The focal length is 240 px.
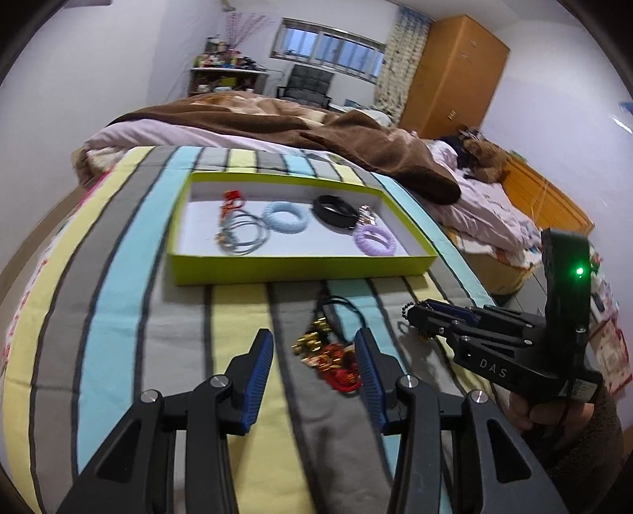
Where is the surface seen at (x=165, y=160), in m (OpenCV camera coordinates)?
(-0.241, -0.183, 0.315)

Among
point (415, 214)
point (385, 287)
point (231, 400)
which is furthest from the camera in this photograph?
point (415, 214)

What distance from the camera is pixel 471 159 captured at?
1280 millimetres

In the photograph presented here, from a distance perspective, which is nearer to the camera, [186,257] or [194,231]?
[186,257]

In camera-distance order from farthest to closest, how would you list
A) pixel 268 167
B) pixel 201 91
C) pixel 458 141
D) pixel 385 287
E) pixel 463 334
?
1. pixel 201 91
2. pixel 458 141
3. pixel 268 167
4. pixel 385 287
5. pixel 463 334

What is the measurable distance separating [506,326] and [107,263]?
1.192ft

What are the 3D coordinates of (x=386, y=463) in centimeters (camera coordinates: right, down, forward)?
(4.9, 12.7, 11.9)

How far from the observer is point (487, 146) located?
1.093 m

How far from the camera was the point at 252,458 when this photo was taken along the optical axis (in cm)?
10.9

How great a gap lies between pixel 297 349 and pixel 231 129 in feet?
2.366

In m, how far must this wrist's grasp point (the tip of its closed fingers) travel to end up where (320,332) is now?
0.046

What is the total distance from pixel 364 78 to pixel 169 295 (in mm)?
2927

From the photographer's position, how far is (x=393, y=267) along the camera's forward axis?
0.248 meters

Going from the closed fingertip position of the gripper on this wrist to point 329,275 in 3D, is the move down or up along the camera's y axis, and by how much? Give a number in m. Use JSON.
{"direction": "up", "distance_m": 0.032}

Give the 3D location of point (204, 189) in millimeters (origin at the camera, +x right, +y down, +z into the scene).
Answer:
(-132, -102, 265)

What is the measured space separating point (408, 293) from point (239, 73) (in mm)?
2658

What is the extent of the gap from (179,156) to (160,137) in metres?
0.261

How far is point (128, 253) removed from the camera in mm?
181

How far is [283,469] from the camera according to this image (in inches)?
4.23

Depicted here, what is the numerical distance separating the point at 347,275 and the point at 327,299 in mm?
36

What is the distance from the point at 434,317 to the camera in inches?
7.09

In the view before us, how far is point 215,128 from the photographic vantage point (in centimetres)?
59.0

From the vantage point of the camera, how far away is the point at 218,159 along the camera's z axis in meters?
0.352

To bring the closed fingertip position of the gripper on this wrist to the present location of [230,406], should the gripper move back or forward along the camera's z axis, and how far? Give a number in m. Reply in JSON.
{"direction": "back", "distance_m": 0.062}

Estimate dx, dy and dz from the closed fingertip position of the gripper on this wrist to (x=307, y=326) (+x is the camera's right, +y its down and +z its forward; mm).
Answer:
(-4, 8, 58)

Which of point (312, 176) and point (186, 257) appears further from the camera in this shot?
point (312, 176)

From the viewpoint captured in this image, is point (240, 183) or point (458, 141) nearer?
point (240, 183)
